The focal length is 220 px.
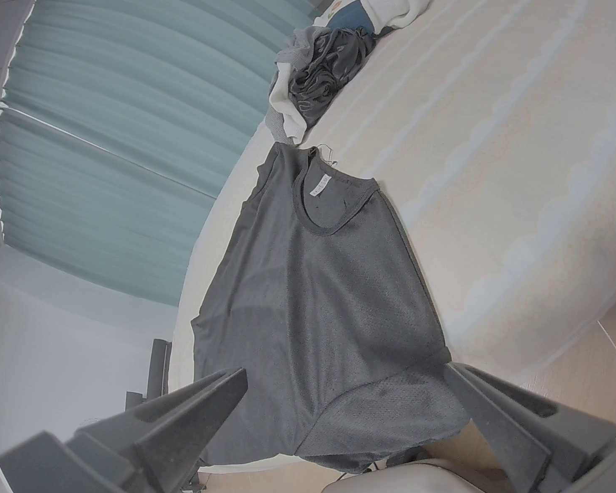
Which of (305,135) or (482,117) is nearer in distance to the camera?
(482,117)

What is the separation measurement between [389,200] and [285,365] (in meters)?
0.185

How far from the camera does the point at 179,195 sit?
163.6 cm

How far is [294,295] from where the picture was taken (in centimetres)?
22.2

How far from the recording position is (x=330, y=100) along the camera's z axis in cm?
36.9

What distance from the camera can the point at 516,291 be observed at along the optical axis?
76mm

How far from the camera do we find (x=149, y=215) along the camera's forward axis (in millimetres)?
1661

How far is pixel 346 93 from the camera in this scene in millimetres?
338

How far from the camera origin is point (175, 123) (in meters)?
1.285

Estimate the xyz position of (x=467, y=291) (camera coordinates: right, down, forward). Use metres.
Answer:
(0.085, 0.023, 0.096)

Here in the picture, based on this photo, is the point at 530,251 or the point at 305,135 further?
the point at 305,135

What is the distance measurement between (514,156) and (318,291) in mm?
182

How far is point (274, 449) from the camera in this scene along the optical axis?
0.563 feet

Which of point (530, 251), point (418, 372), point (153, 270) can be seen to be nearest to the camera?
point (530, 251)

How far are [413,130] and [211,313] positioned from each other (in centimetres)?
51.3

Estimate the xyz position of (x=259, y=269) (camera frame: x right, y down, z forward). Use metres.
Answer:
(-0.074, 0.034, 0.329)

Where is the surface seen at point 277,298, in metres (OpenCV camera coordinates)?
(-0.037, 0.062, 0.256)

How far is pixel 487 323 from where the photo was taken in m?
0.084

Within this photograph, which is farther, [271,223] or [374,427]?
[271,223]

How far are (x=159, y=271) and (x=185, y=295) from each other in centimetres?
127.8

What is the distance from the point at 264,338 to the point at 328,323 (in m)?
0.116

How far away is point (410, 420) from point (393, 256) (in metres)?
0.104

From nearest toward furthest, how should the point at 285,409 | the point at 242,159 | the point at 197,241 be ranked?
the point at 285,409 → the point at 242,159 → the point at 197,241
